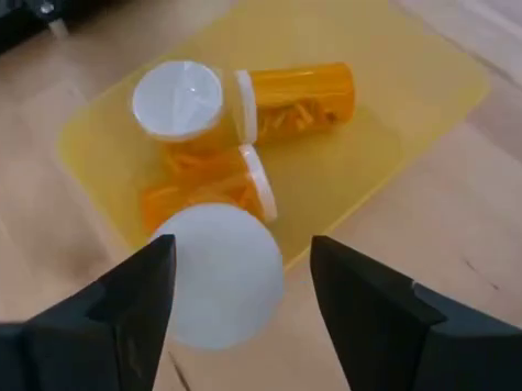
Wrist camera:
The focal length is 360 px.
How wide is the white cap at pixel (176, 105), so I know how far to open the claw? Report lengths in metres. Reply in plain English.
A gripper closing on the white cap at pixel (176, 105) needs an opening of about 0.043 meters.

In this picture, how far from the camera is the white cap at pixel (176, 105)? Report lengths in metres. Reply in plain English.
The estimated depth of the white cap at pixel (176, 105) from the camera is 0.172 meters.

